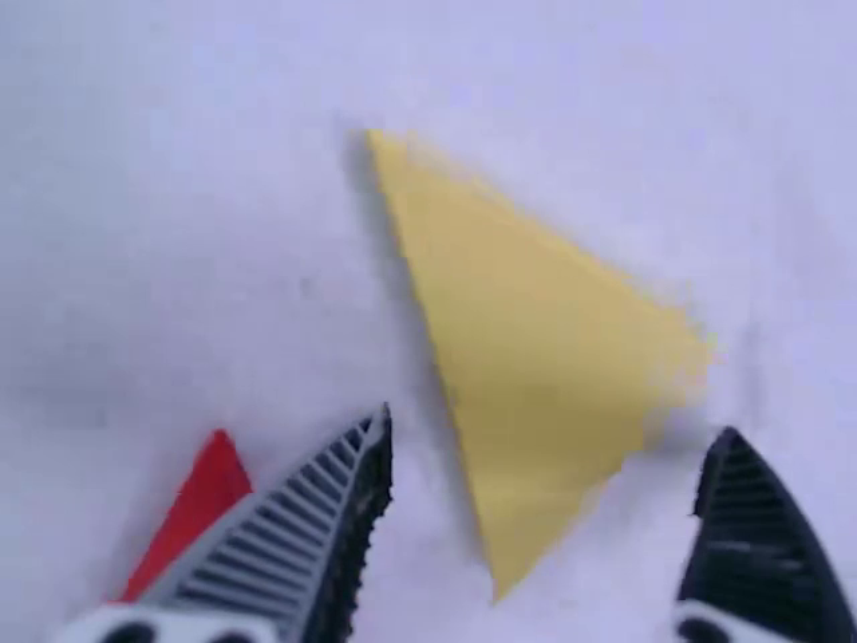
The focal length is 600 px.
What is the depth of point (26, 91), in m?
0.100
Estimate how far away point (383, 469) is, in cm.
11.1
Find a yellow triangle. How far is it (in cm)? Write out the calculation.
Location: (560, 362)
Edge pixels: (438, 364), (653, 303)
Apparent size = sqrt((653 - 438)^2 + (364 - 303)^2) = 223 px
Real size: about 4.1 cm
Depth = focal length * real size / apparent size = 600 * 4.1 / 223 = 11.0 cm
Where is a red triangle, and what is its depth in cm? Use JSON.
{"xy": [216, 485], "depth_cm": 12.2}
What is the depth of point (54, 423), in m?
0.122
